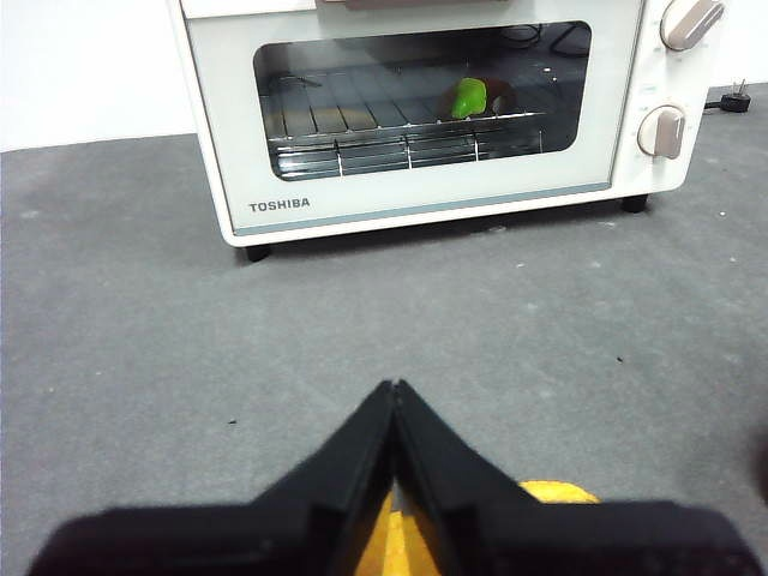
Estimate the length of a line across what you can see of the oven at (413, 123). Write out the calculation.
True span ≈ 35.3 cm
Edge pixels: (197, 123), (699, 123)
Span in the image = 699 - 197 = 502 px
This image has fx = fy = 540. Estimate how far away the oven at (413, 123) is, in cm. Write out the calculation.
Distance from the camera = focal length · true span / span in the image = 540 · 35.3 / 502 = 38.0 cm
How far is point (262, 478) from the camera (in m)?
0.258
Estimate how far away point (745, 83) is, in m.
0.816
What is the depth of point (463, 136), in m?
0.387
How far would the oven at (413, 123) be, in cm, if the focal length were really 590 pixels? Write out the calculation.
Distance from the camera = focal length · true span / span in the image = 590 · 35.3 / 502 = 41.5 cm
